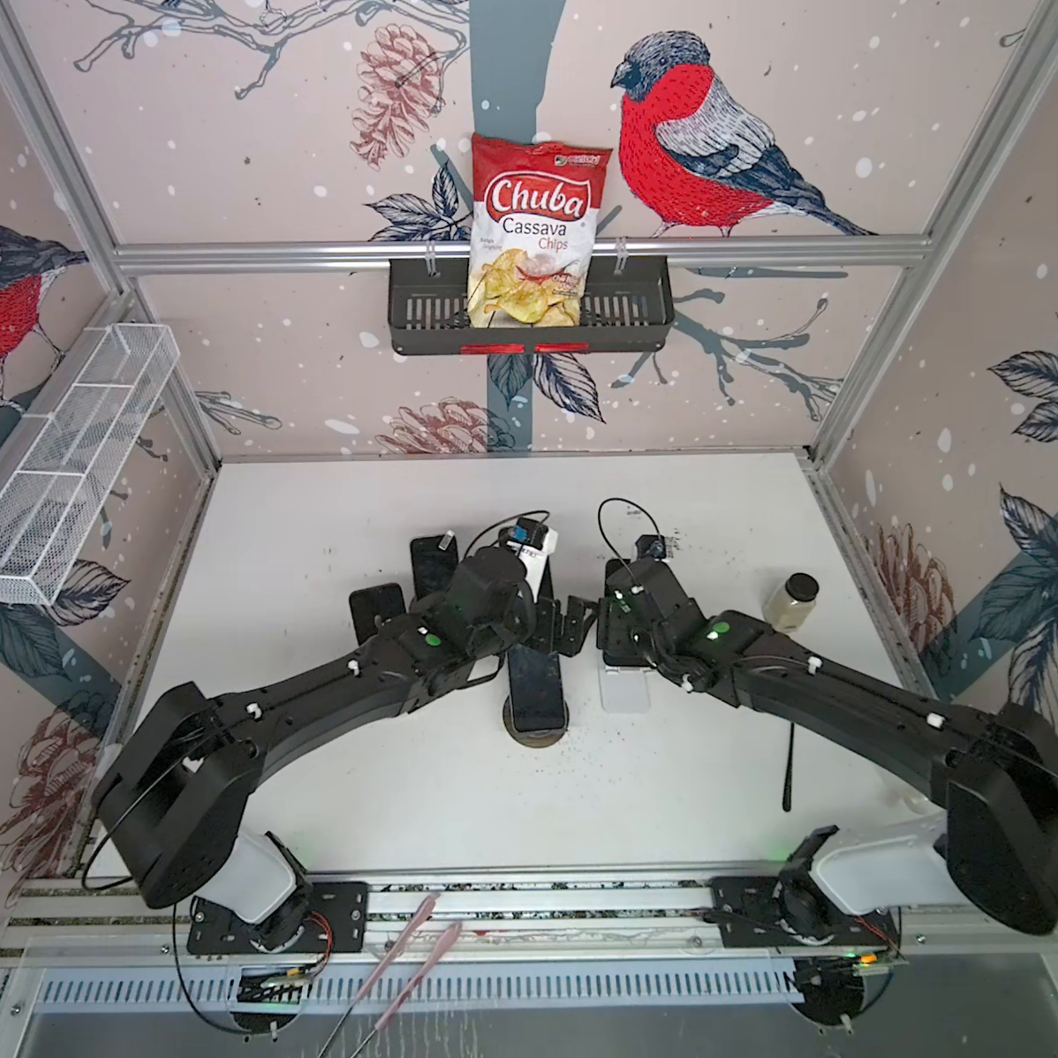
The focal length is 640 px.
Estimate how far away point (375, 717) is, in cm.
55.6
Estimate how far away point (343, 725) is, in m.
0.528
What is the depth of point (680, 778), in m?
0.849
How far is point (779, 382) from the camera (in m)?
1.166
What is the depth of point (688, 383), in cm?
117.3
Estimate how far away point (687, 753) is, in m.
0.875
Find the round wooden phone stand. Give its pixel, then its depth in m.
(537, 739), 0.876 m
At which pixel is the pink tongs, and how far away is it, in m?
(418, 922), 0.723 m
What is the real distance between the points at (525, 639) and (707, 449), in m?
0.734
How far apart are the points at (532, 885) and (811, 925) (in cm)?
30.3
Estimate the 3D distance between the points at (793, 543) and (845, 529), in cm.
15.6
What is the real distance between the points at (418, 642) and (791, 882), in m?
0.470
